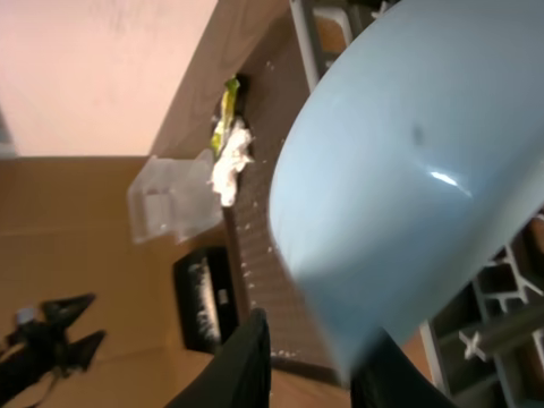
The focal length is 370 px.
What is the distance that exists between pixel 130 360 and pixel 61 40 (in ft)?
2.872

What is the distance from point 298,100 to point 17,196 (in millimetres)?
1024

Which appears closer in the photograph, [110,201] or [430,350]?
[430,350]

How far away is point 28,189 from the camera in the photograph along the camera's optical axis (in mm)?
1115

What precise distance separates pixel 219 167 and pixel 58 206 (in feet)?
2.566

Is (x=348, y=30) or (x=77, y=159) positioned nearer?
(x=348, y=30)

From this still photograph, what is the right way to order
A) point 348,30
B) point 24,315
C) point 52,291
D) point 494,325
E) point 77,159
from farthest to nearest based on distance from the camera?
1. point 77,159
2. point 52,291
3. point 24,315
4. point 348,30
5. point 494,325

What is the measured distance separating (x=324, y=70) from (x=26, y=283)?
113.8 cm

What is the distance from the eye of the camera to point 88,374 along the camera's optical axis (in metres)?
1.071

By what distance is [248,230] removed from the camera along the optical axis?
555 mm

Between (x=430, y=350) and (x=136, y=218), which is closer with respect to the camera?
(x=430, y=350)

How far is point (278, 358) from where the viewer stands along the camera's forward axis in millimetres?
499

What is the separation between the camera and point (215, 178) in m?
0.592

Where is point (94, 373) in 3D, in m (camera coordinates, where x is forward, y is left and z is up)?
(1.078, 0.498, -0.479)

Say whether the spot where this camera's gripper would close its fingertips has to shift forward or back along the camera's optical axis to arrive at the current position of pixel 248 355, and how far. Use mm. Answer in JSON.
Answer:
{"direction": "back", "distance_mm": 26}

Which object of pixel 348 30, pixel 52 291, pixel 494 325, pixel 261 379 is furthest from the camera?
pixel 52 291

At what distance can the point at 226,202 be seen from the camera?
1.935ft

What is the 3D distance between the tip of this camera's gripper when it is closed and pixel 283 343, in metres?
0.417

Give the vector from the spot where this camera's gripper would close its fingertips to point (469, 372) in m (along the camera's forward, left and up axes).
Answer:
(0.112, -0.109, -0.065)

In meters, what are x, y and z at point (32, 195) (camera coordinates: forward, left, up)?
(1.116, 0.690, 0.025)

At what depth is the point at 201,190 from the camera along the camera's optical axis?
67.1cm

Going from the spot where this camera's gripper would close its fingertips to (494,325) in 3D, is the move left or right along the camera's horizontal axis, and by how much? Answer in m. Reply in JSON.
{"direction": "right", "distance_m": 0.090}

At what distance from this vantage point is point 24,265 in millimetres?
1072

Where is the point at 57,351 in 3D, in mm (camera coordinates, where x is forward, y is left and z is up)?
(613, 341, -236)

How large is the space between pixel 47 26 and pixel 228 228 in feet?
1.455

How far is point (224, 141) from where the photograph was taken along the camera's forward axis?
564mm

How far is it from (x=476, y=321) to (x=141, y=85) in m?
0.818
